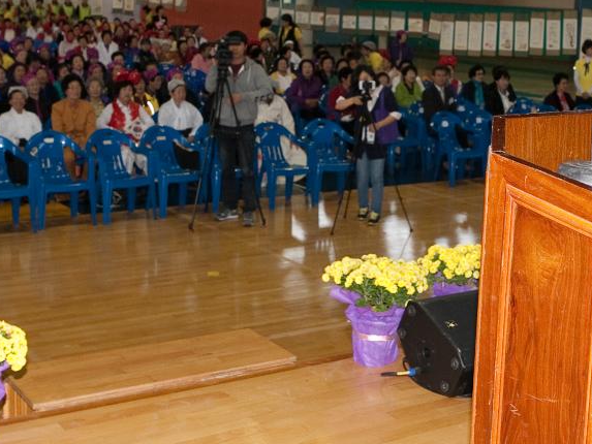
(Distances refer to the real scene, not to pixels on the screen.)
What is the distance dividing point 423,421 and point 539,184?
7.87 ft

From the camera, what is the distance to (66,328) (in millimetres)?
6206

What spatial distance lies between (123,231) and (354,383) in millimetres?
4323

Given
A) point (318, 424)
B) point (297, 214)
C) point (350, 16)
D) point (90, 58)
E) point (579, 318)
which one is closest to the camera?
point (579, 318)

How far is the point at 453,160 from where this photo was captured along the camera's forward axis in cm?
1076

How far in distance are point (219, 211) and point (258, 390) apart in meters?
4.66

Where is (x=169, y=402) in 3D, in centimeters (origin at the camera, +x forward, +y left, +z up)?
(444, 50, -72)

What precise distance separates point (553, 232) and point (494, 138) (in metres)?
0.40

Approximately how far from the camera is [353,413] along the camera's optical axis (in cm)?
435

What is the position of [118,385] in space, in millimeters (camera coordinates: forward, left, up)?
(4566, 724, -667)

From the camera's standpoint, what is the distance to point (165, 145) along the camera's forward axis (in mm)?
9352

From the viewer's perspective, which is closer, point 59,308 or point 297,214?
point 59,308

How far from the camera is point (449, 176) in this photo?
10901 mm

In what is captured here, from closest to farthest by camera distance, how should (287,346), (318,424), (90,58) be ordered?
(318,424), (287,346), (90,58)

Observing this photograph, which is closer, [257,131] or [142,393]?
[142,393]

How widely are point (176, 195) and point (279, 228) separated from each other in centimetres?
154

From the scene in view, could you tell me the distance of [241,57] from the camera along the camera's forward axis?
877 cm

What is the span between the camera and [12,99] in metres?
9.26

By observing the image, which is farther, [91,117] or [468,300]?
[91,117]

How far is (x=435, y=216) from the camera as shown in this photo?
9.48m

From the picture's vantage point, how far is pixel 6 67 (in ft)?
41.5

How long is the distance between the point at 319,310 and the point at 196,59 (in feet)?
25.1

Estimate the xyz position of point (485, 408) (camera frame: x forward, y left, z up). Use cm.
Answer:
(229, -40, -39)
